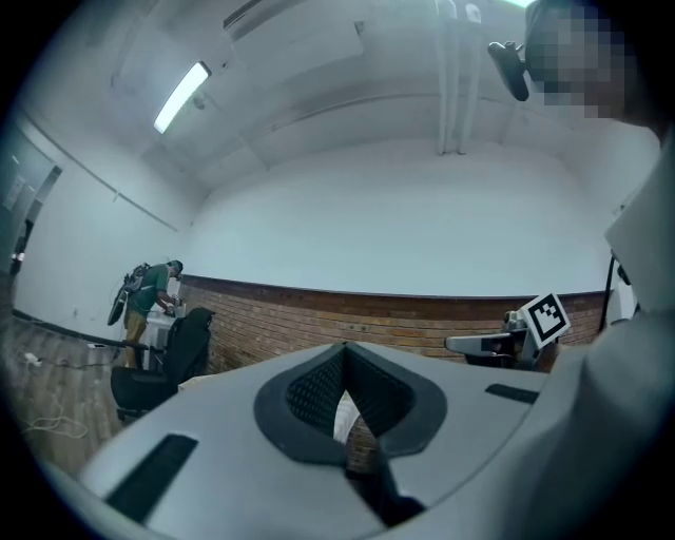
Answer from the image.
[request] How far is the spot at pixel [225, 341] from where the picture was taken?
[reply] 1.37 meters
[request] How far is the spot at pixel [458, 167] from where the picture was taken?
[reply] 1.12 meters
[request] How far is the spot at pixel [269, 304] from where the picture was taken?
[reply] 1.36 meters
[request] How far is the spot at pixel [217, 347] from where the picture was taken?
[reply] 1.36 meters
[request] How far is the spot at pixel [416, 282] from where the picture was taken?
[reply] 0.92 meters
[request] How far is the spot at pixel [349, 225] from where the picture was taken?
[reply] 1.22 meters
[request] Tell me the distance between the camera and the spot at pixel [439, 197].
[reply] 1.07 meters
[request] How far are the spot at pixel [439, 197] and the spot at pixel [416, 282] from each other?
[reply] 0.72 meters
